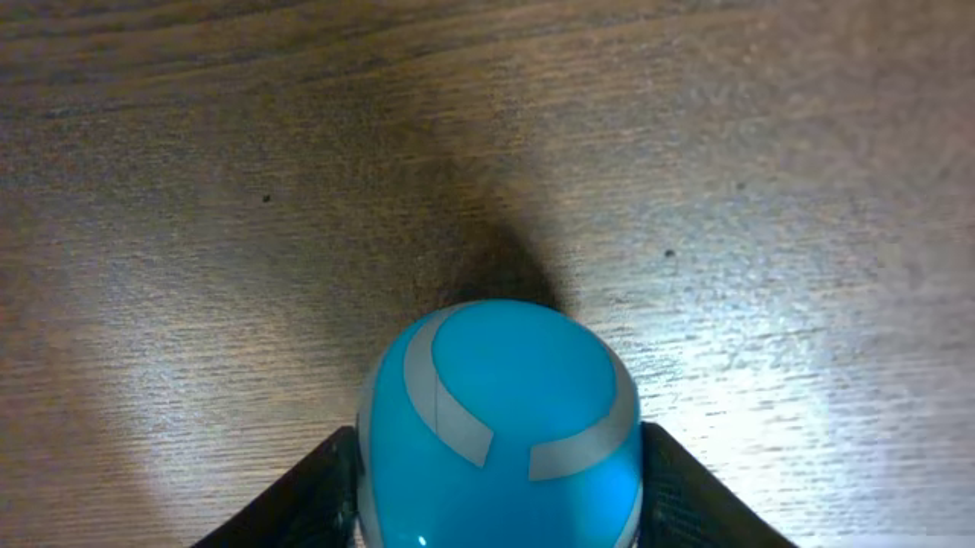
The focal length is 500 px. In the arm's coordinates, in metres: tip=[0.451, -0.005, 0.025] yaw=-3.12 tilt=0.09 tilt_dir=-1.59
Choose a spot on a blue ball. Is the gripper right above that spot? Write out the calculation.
Blue ball: at (501, 411)
Spot straight below the gripper: (482, 453)
Error right in the image ~ 0.003 m
Error up in the image ~ 0.017 m
Image right, in the arm's axes = (cos(yaw), sin(yaw)) = (cos(-3.12), sin(-3.12)) = (-1.000, -0.022)
Image up, in the arm's axes = (-sin(yaw), cos(yaw)) = (0.022, -1.000)
Move = error right * image right + error up * image up = 0.003 * (-1.000, -0.022) + 0.017 * (0.022, -1.000) = (-0.003, -0.017) m
Goal = tip + move = (0.451, -0.005) + (-0.003, -0.017) = (0.448, -0.022) m
Distance to move = sqrt((-0.003)**2 + (-0.017)**2) = 0.017 m
Lined up (within 0.02 m)? 0.017 < 0.02, so yes
